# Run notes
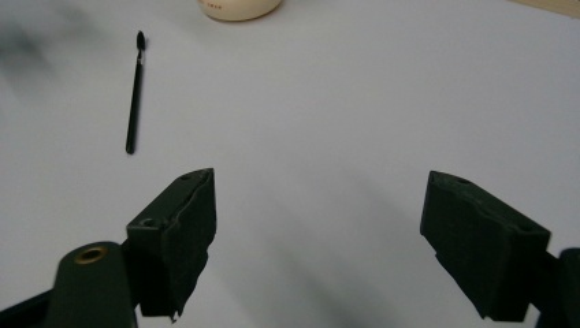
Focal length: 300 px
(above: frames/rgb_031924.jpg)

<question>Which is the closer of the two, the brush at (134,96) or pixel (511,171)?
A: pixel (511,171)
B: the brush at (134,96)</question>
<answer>A: pixel (511,171)</answer>
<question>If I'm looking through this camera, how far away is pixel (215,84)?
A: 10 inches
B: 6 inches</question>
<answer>A: 10 inches</answer>
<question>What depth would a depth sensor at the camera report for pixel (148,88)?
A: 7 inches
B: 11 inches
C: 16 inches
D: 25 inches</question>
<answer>B: 11 inches</answer>
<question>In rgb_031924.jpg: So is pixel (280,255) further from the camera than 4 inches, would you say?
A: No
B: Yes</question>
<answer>B: Yes</answer>
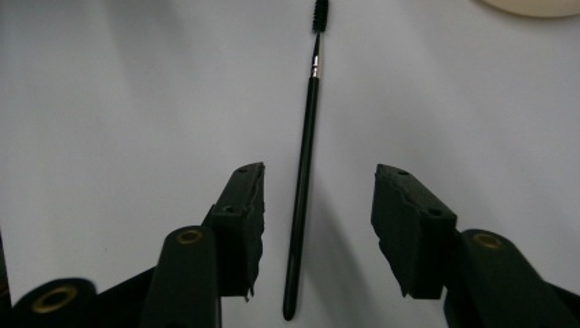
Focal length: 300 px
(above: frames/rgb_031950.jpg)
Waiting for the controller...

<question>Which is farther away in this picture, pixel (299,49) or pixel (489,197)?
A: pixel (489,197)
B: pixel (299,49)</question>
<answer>B: pixel (299,49)</answer>
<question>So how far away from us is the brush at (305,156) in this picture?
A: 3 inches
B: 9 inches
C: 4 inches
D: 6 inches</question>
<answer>D: 6 inches</answer>
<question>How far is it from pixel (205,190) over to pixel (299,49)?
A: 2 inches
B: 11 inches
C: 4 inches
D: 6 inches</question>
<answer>C: 4 inches</answer>
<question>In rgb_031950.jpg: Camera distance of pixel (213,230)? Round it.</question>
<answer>3 inches</answer>
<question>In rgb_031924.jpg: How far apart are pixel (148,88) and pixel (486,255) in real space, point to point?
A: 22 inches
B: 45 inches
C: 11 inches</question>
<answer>C: 11 inches</answer>
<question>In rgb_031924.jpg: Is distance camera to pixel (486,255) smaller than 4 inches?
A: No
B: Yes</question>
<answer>B: Yes</answer>
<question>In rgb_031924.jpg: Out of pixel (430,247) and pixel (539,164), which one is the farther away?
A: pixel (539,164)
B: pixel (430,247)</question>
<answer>A: pixel (539,164)</answer>
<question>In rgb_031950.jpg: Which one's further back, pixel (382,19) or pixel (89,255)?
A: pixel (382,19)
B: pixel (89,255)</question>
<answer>A: pixel (382,19)</answer>
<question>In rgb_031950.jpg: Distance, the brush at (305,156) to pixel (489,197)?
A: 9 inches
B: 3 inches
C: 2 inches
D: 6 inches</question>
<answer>B: 3 inches</answer>
